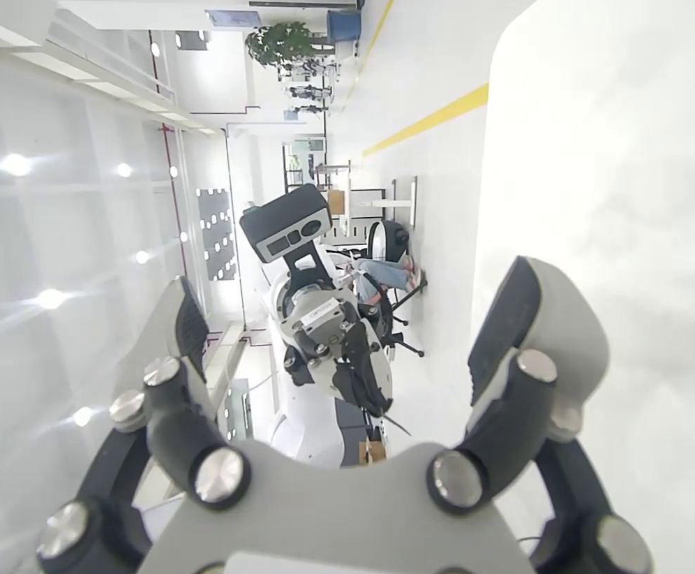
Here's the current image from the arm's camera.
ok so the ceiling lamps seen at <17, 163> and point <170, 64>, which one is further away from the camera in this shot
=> Point <170, 64>.
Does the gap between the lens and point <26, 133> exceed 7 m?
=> No.
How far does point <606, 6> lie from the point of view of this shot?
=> 0.28 m.
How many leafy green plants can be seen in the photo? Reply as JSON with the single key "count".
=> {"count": 1}
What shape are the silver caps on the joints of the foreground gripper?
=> Round, like discs
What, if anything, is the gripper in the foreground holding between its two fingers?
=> The gripper is not holding anything.
